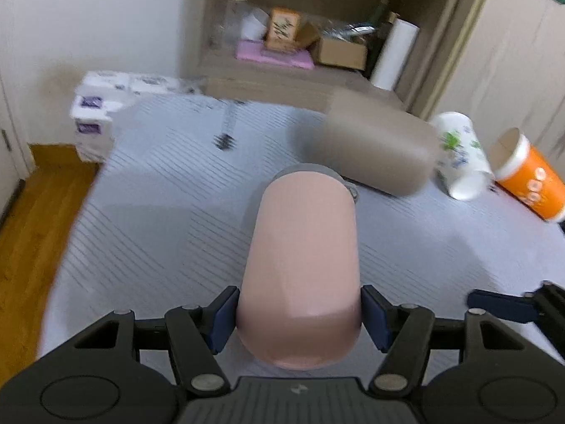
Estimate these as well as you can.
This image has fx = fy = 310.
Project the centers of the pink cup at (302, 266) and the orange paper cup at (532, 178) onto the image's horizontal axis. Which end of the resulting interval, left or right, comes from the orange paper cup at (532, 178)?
right

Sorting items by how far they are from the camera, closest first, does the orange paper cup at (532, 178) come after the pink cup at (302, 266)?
yes

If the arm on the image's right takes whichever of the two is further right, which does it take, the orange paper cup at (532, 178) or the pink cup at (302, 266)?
the orange paper cup

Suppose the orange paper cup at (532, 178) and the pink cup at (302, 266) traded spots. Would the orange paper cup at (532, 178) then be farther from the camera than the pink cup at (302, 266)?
no

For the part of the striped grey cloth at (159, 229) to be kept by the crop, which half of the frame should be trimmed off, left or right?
right

